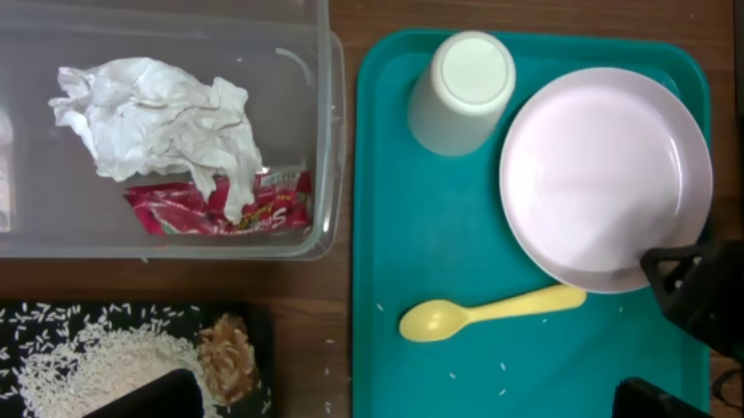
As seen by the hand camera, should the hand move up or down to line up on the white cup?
Up
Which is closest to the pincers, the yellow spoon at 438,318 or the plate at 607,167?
The yellow spoon
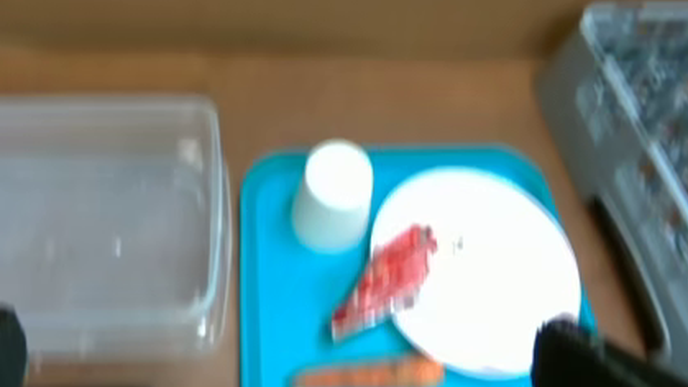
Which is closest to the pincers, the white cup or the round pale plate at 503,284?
The white cup
